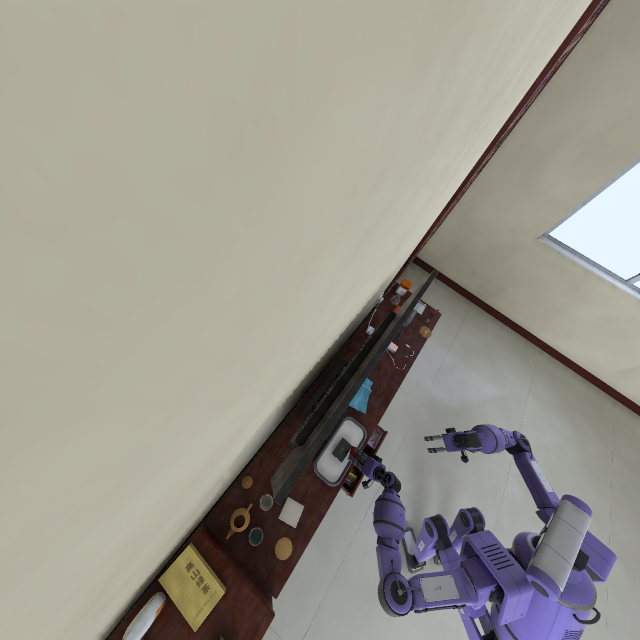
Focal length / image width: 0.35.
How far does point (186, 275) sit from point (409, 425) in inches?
85.54

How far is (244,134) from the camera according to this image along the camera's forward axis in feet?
0.249

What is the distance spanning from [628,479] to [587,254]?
6.291ft

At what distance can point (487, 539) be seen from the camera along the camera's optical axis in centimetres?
92.1

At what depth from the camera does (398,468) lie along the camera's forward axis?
1786 mm

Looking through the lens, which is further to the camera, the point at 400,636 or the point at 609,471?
the point at 609,471

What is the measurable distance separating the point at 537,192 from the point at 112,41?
257.9 centimetres

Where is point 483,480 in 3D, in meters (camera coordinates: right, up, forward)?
(1.223, -1.201, 1.857)

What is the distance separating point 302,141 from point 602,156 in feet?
8.073

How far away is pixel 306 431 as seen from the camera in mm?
953

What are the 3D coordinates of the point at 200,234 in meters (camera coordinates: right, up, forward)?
(-0.042, 0.030, 0.087)

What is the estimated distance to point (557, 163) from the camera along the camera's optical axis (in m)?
1.673

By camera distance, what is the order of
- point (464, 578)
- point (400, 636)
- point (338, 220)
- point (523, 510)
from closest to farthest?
point (338, 220), point (464, 578), point (400, 636), point (523, 510)

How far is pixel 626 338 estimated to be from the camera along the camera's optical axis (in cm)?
207.6

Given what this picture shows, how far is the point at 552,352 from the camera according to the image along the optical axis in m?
2.528

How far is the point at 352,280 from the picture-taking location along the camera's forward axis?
40.6 cm

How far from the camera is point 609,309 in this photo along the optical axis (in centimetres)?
201.9

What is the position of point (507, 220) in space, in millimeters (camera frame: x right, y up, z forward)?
(1548, 821, 2049)

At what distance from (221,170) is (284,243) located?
0.209 feet

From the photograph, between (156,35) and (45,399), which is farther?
(45,399)

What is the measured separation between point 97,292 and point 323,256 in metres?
0.161

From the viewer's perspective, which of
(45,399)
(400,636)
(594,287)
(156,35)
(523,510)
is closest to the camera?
(156,35)

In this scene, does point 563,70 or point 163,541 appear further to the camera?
point 563,70
